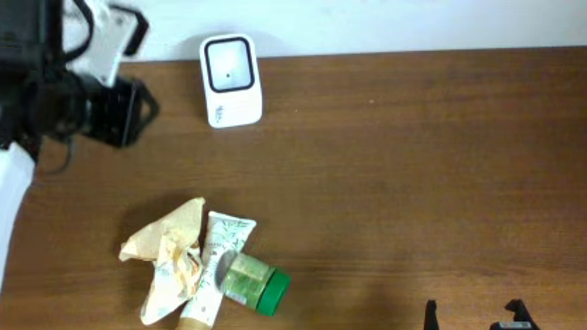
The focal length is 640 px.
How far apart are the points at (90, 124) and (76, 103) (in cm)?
3.7
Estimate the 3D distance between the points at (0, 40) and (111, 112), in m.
0.136
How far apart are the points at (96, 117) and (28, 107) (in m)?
0.140
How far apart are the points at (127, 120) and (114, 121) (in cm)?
1.5
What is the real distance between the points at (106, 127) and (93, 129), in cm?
1.3
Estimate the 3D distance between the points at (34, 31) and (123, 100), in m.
0.119
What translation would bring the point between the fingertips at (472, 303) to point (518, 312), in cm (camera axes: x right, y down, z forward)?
4.5, 0.8, -2.5
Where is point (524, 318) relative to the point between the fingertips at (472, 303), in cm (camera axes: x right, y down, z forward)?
4.8, 1.4, -3.2
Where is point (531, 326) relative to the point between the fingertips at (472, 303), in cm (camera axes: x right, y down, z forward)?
5.1, 2.2, -4.2
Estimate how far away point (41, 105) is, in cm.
48.9
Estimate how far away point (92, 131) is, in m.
0.636
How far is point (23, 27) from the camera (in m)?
0.510
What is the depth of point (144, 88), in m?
0.640
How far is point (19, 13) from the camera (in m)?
0.508
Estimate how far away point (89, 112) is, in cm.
59.9
